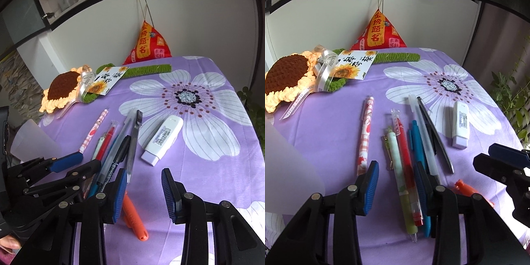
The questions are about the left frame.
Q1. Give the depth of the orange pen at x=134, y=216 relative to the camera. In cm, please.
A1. 11.7 cm

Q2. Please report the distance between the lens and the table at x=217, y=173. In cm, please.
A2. 12.4 cm

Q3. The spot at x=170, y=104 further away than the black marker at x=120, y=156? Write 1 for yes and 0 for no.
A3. 1

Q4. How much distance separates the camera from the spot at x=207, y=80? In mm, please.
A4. 228 mm

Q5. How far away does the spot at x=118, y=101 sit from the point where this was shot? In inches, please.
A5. 10.6 in

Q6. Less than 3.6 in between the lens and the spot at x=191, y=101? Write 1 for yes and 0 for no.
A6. 0

